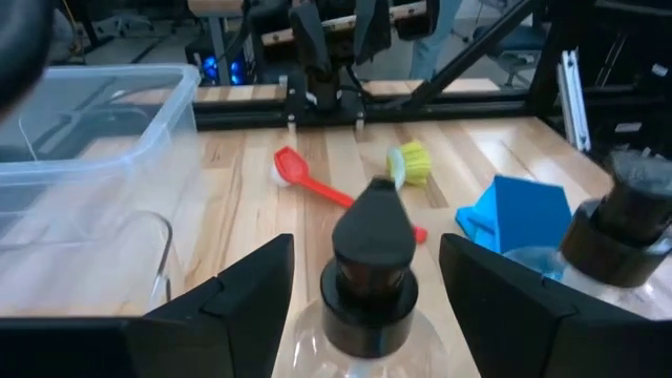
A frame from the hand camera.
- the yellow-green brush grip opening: 52mm
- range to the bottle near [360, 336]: 90mm
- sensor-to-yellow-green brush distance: 413mm
